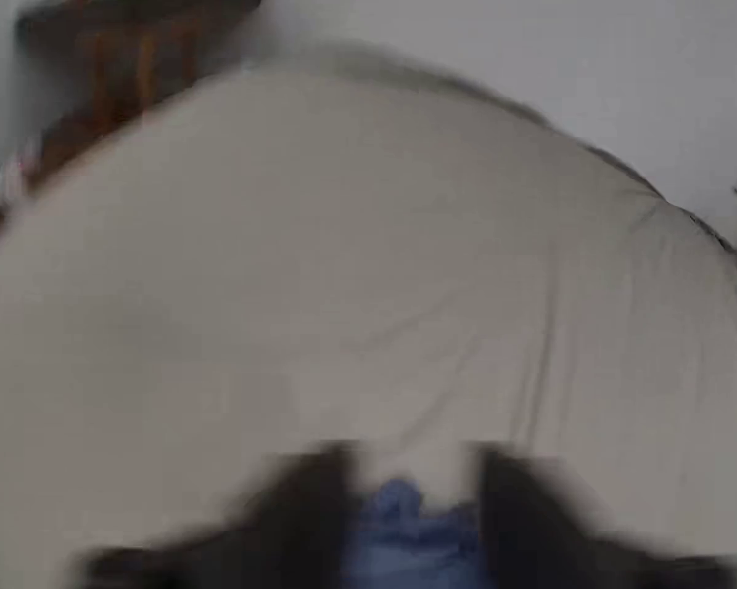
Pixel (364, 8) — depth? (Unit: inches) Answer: It's 35.8 in away.
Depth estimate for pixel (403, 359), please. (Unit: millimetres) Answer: It's roughly 391 mm from the lens.
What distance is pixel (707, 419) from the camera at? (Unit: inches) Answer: Looks like 15.3 in.
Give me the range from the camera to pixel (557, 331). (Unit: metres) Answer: 0.456 m from the camera.
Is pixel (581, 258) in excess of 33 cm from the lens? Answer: Yes.
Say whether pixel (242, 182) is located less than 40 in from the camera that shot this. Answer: Yes.
